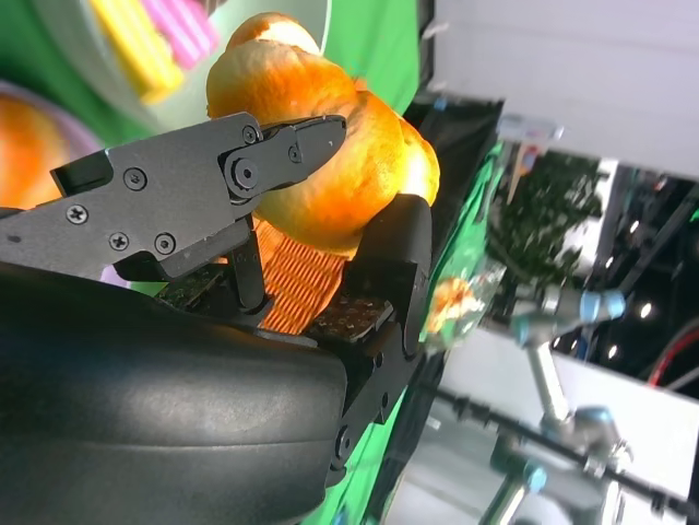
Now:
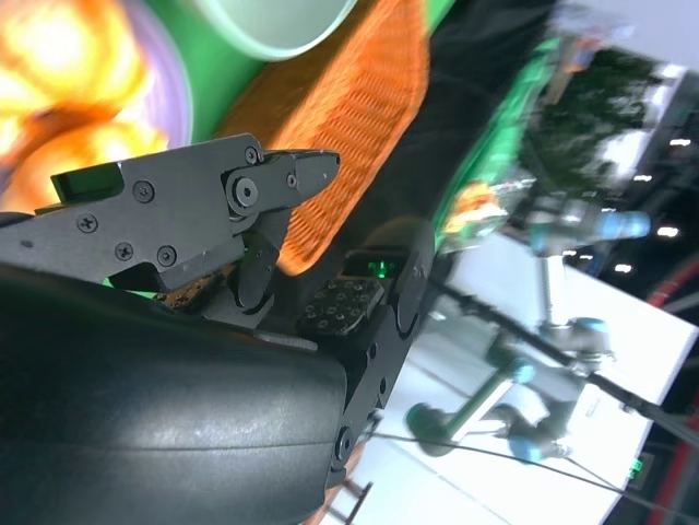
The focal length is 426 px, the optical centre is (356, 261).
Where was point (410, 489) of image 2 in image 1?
out of view
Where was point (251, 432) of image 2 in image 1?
moved
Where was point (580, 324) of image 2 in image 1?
[581, 415]
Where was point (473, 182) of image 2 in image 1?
[446, 278]
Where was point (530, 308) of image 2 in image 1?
[528, 404]
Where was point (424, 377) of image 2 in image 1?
[430, 497]
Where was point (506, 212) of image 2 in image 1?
[484, 305]
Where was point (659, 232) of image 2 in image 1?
[633, 311]
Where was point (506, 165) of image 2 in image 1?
[475, 260]
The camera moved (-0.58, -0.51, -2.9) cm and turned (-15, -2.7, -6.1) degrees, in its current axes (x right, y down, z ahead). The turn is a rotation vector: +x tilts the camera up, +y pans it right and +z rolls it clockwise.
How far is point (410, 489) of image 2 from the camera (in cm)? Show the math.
In image 1: out of view, so can't triangulate
Depth ≈ 181.8 cm
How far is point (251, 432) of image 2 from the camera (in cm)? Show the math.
In image 1: it moved, so can't triangulate
Depth ≈ 7.8 cm
